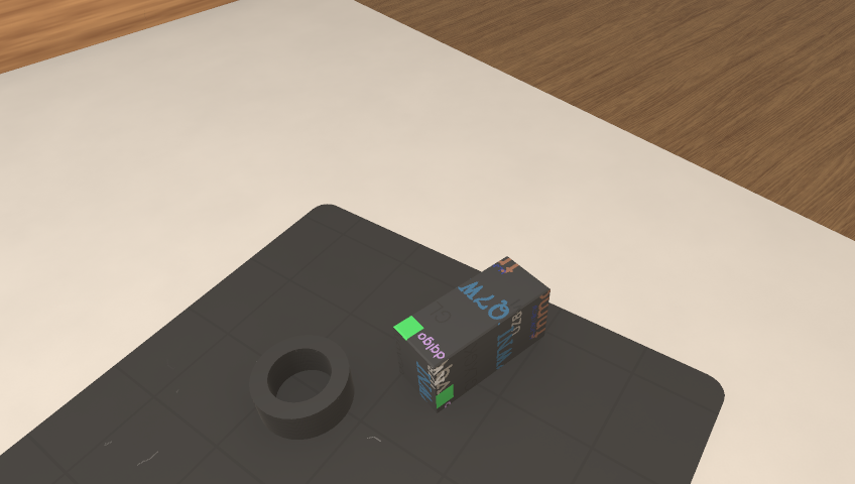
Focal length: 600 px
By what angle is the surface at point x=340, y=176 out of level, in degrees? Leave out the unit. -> 0
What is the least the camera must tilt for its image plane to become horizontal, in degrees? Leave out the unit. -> 47
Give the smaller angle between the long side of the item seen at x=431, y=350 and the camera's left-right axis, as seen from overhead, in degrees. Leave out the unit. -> 38
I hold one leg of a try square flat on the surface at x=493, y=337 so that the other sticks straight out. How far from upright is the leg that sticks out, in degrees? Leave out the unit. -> 90
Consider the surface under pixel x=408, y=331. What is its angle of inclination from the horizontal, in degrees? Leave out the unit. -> 1
